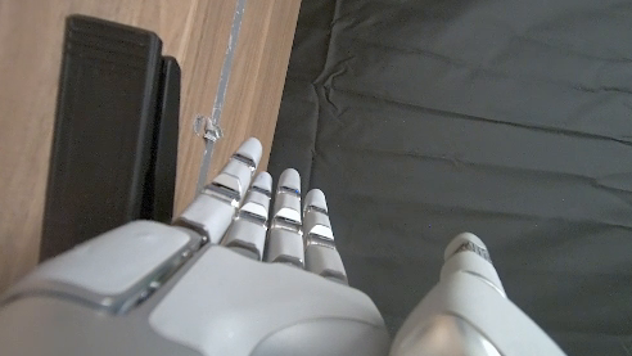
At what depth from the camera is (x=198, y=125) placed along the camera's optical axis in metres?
0.260

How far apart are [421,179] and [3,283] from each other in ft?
1.816

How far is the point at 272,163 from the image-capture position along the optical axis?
0.557 m

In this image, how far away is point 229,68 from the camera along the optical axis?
308 millimetres

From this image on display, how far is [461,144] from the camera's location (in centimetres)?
56.7

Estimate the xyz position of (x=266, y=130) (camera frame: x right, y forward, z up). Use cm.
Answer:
(-8.3, 49.3, 7.3)

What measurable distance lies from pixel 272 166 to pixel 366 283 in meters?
0.274

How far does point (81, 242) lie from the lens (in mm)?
132

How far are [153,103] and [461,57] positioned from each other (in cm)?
62.5

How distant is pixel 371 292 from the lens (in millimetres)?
528

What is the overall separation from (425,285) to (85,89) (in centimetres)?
55.5

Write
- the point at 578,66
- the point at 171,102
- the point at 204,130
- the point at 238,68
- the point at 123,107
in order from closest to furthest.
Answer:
1. the point at 123,107
2. the point at 171,102
3. the point at 204,130
4. the point at 238,68
5. the point at 578,66

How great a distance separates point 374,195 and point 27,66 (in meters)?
0.494

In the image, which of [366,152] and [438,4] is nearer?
[366,152]

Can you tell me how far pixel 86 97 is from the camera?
0.131m

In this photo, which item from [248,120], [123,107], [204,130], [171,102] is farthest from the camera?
[248,120]

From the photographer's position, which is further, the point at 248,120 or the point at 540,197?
the point at 540,197

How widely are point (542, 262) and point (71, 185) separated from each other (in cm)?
70.6

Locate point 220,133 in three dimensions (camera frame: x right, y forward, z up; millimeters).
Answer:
(-95, 292, 40)

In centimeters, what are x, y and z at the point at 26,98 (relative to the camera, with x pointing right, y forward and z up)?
(-11.4, 11.9, 2.8)

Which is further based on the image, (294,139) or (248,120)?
(294,139)

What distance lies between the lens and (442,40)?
1.968ft

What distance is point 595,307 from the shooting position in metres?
0.529
